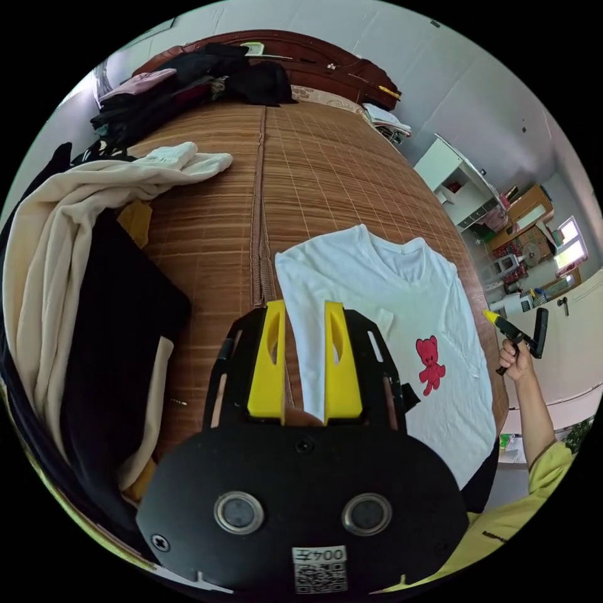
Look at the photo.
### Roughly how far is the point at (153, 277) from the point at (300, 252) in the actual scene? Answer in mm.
260

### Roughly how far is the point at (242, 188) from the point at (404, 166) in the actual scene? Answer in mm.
1017

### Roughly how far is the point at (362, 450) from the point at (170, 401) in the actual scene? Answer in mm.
294

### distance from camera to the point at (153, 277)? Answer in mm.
207

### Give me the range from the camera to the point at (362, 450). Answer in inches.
1.7

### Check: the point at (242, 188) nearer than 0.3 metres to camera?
no

